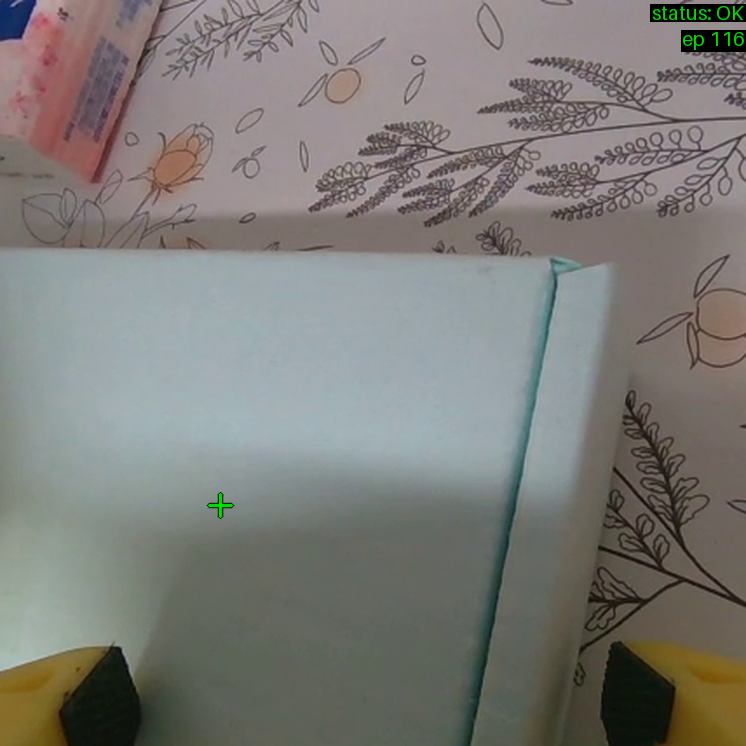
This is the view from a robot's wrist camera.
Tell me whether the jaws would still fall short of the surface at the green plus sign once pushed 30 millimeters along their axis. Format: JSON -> {"estimate": false}
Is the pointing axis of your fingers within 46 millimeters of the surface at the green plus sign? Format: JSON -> {"estimate": true}
